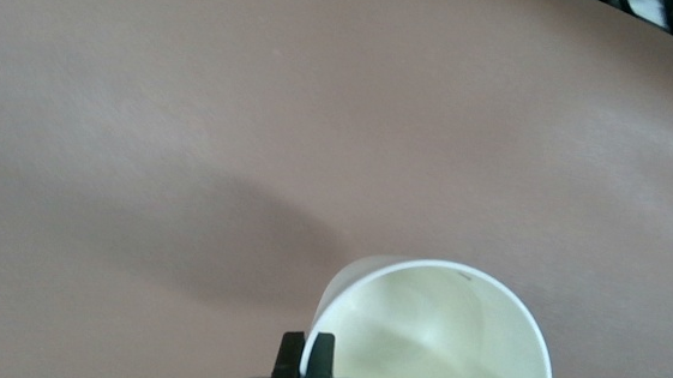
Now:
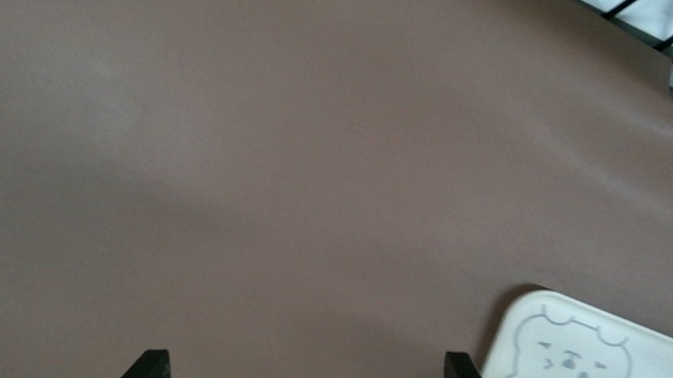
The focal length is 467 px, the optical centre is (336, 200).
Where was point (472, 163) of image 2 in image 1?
[598, 265]
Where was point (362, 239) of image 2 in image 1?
hidden
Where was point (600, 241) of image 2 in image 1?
out of view
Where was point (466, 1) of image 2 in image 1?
[587, 63]
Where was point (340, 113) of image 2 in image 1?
[436, 209]
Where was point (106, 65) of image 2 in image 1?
[134, 158]
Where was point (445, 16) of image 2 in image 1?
[562, 82]
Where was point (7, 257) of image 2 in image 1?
out of view
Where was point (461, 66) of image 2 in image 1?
[583, 144]
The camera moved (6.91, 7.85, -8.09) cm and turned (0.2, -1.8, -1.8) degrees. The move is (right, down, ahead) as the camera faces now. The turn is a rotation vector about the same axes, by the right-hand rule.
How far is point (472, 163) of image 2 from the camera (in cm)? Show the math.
Same point in image 1: (598, 265)
Lens distortion: small
Without the rotation = (598, 265) rotated by (-0.2, 1.8, 1.8) degrees = (616, 276)
Parallax in x = 616 - 472 = 144 px
Pixels from centre = 616 - 336 = 280 px
Depth = (focal length * move right - pixels from centre * move ahead) / parallax = (467 * 6.91 - 280 * (-8.09)) / 144 = (3226.97 - (-2265.2)) / 144 = 5492.17 / 144 = 38.1 cm
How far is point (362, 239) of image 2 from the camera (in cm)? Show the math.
Same point in image 1: hidden, so can't triangulate
Estimated depth: about 37.3 cm
